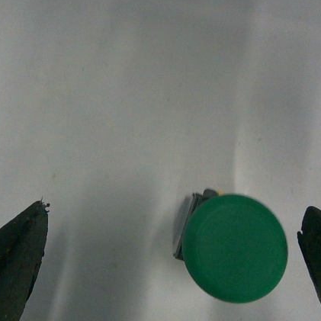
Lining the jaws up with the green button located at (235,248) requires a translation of two centimetres to the right and one centimetre down.
